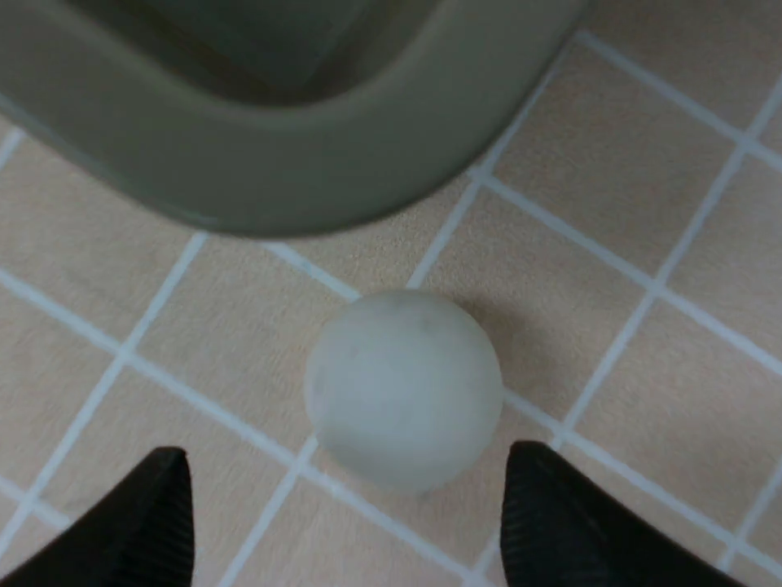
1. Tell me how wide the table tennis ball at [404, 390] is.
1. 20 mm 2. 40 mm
2.
